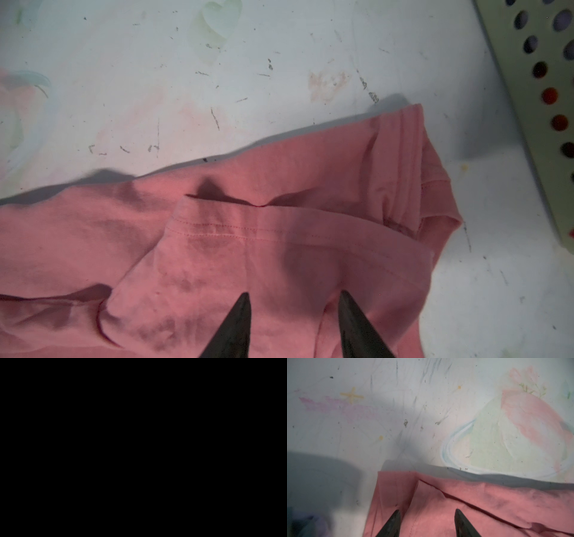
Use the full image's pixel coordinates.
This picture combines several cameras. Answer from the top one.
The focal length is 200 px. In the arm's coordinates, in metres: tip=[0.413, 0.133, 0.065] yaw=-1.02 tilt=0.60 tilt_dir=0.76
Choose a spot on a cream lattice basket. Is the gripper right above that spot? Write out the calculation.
Cream lattice basket: pixel (528, 124)
Going straight down, the gripper lands at: (294, 281)
Gap right in the image ≈ 0.150 m
Gap up in the image ≈ 0.091 m
Image right, in the arm's axes = (cos(yaw), sin(yaw)) = (cos(-1.02), sin(-1.02)) = (0.523, -0.852)
Image up, in the arm's axes = (-sin(yaw), cos(yaw)) = (0.852, 0.523)
Move = gap right × image right + gap up × image up = 0.150 × (0.523, -0.852) + 0.091 × (0.852, 0.523) = (0.156, -0.080) m
New position = tip + move = (0.413, 0.133) + (0.156, -0.080) = (0.569, 0.053) m
Length of the move = √(0.156² + (-0.080)²) = 0.175 m
Lined up (within 0.02 m)? 0.175 ≥ 0.02, so no
